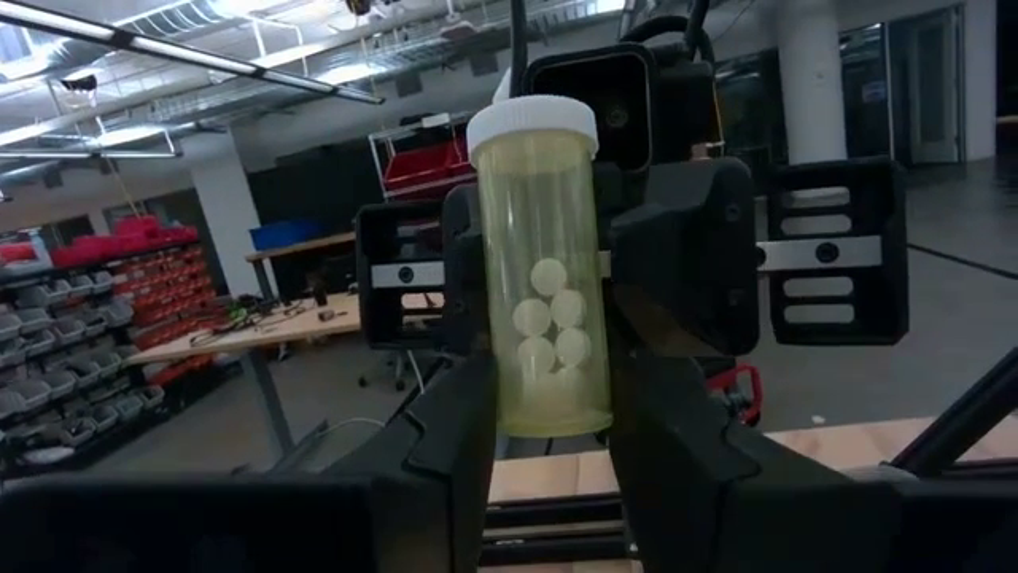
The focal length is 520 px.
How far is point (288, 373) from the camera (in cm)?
416.5
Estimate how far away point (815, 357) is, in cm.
270.5
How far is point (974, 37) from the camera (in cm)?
514.5
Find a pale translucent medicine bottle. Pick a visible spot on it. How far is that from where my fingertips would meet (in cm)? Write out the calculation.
Where the fingertips would meet: at (559, 382), depth ~ 11.0 cm
Pale translucent medicine bottle: at (532, 134), depth ~ 10.0 cm
Forward = object depth - fingertip depth = 10.0 - 11.0 = -1.0 cm
Right of the fingertips ~ -0.6 cm
Down from the fingertips ~ -5.0 cm
Total distance = sqrt(forward**2 + right**2 + down**2) = sqrt((-1.0)**2 + (-0.6)**2 + (-5.0)**2) = 5.1 cm
